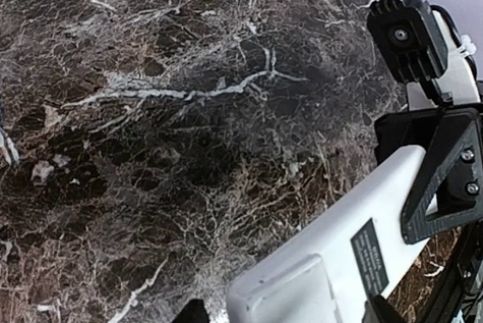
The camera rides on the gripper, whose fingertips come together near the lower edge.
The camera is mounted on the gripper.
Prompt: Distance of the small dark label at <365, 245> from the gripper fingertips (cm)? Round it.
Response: 5

